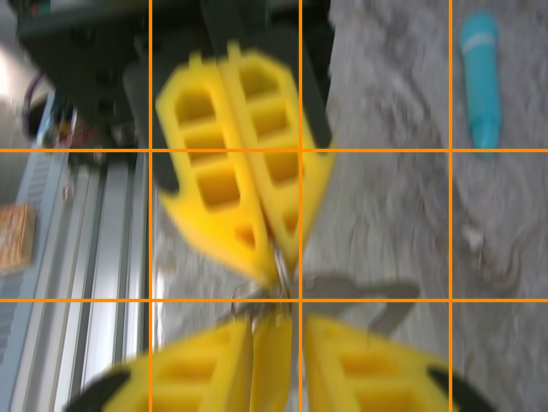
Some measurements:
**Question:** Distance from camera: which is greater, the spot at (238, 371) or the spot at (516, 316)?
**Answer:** spot at (516, 316)

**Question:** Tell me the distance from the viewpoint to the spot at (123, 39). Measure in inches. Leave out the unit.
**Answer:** 4.0

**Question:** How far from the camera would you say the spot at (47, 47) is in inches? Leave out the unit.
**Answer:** 3.8

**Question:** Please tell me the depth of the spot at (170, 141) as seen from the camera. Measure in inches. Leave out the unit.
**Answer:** 3.5

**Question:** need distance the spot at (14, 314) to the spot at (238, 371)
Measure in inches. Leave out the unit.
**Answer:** 11.7

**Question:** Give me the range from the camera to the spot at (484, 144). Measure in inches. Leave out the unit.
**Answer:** 13.6

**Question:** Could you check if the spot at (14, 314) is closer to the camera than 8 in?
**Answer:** No

